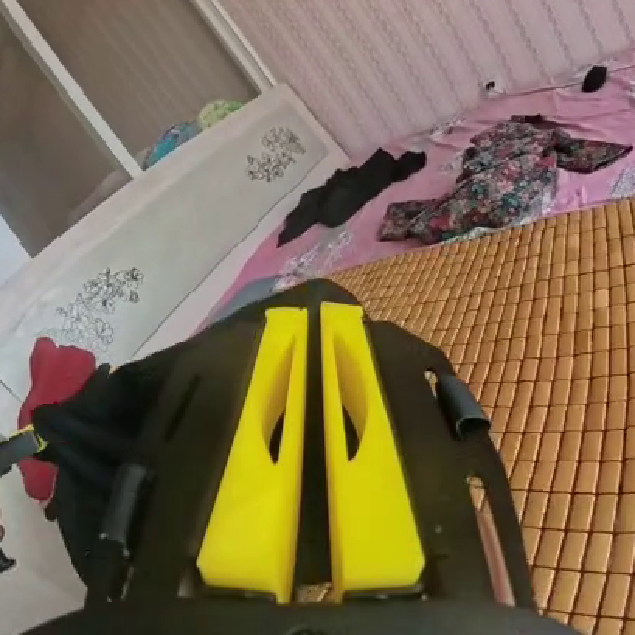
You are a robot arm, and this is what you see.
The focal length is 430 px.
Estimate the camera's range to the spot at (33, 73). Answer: 124.1 centimeters.
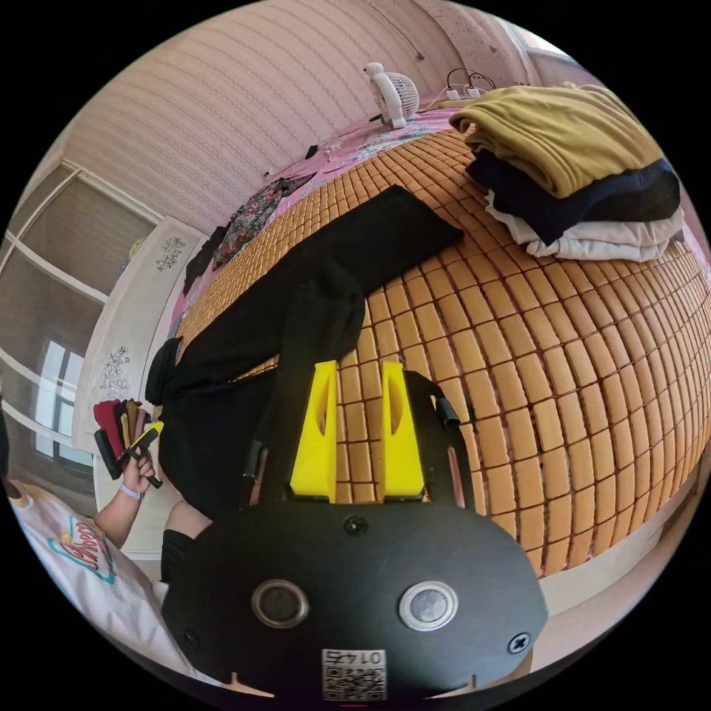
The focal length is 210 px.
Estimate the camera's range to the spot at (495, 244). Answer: 17.4 centimeters.
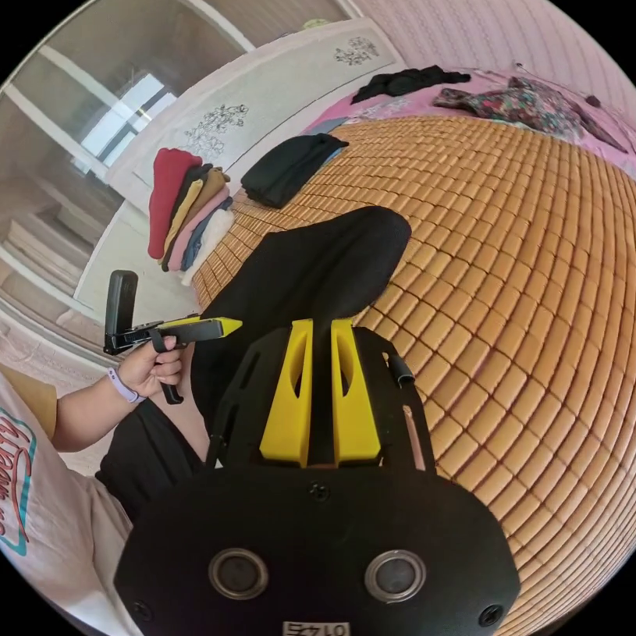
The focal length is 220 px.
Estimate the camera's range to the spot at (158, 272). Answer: 102.2 centimeters.
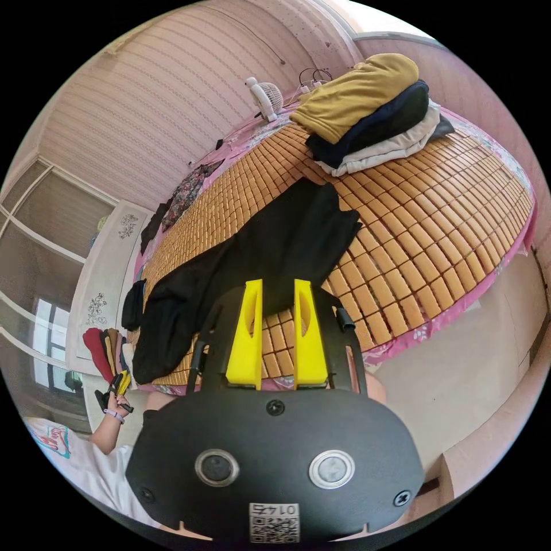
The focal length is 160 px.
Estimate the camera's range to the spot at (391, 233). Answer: 19.1 centimeters.
